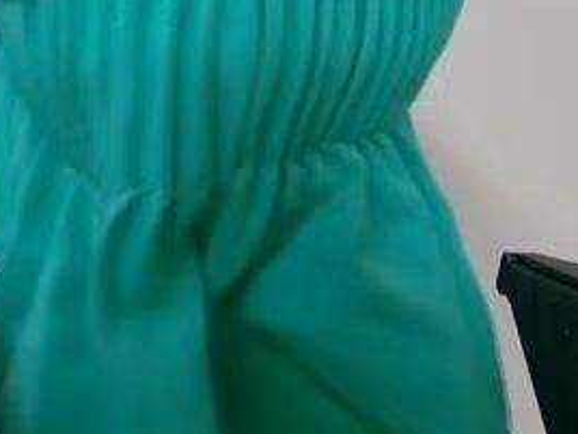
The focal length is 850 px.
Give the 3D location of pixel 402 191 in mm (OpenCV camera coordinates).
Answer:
(12, -3, 93)

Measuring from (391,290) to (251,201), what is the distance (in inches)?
0.74

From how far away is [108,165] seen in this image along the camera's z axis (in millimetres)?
80

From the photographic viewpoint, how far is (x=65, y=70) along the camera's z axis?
0.256 ft

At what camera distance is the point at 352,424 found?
9.4 cm

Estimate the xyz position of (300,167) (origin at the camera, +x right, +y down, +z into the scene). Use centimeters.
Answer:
(0.1, -0.5, 8.6)

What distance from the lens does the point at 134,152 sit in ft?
0.259

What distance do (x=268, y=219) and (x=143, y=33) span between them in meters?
0.022

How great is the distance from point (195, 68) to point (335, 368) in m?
0.035

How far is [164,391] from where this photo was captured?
8.3 cm

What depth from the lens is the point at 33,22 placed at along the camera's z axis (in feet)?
0.256

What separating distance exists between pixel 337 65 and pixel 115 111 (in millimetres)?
22

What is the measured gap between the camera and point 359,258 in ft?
0.294

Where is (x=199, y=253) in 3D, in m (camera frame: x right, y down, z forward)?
(-0.009, 0.004, 0.084)

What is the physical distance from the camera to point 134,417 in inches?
3.26

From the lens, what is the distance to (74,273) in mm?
81

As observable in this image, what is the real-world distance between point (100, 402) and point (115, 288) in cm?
1.2
